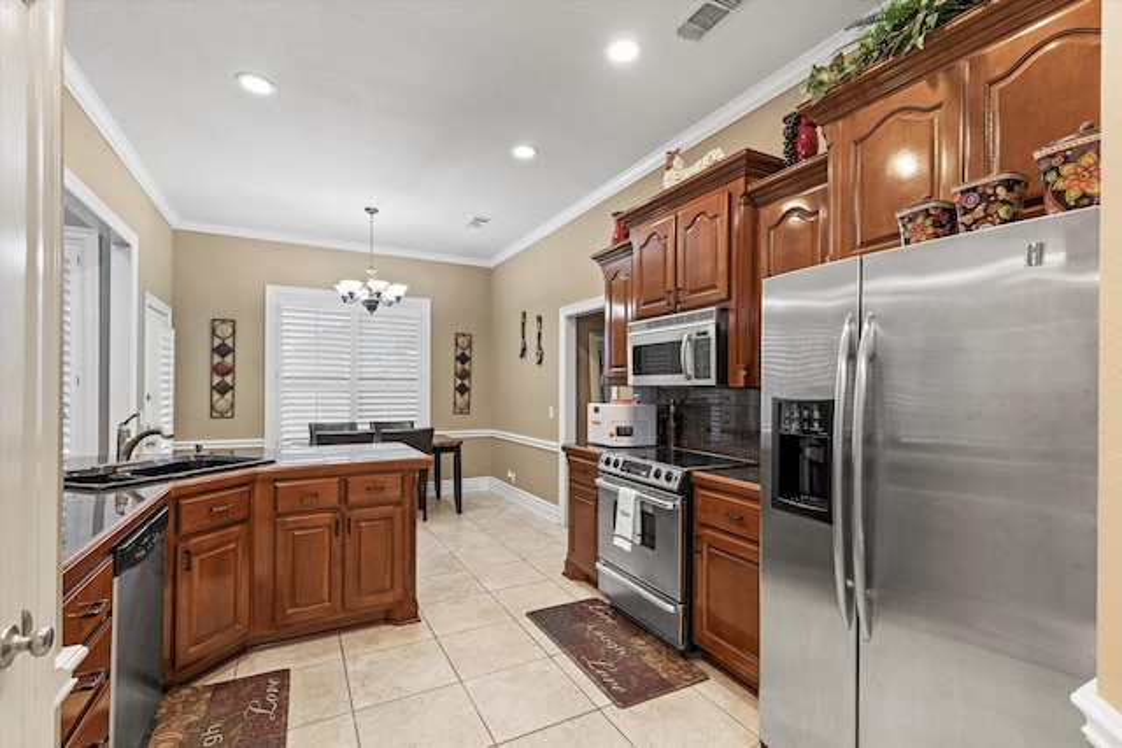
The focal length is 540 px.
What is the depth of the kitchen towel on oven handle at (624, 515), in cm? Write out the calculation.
Endpoints: (630, 488), (624, 551)
Physical size: about 34.8 cm
Apparent size = sqrt((630 - 624)^2 + (551 - 488)^2) = 63 px
Depth = focal length * physical size / apparent size = 540 * 34.8 / 63 = 298.3 cm
